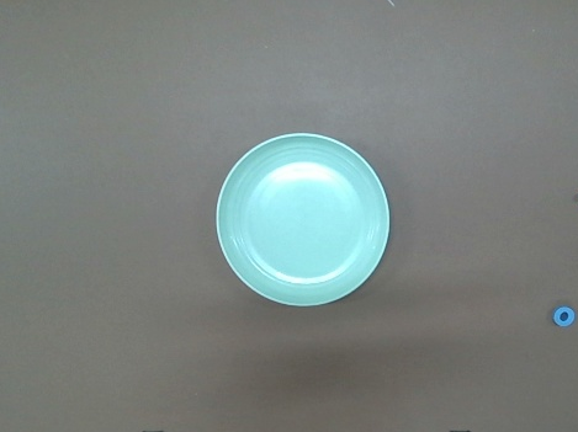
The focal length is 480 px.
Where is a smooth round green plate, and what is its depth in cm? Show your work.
Location: (303, 212)
Edges: (303, 133), (303, 305)
Apparent span = 305 − 133 = 172 px
Physical span ≈ 19.7 cm
Depth = focal length × physical span / apparent span = 480 × 19.7 / 172 = 55.0 cm
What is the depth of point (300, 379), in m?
0.600
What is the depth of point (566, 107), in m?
0.546
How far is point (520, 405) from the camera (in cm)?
60.2
